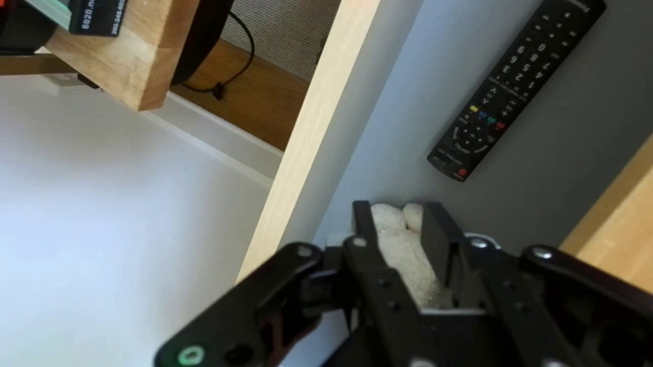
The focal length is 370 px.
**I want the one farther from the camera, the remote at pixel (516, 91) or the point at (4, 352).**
the point at (4, 352)

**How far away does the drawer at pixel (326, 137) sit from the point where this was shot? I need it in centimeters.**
29.3cm

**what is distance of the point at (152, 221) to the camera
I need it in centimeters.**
76.0cm

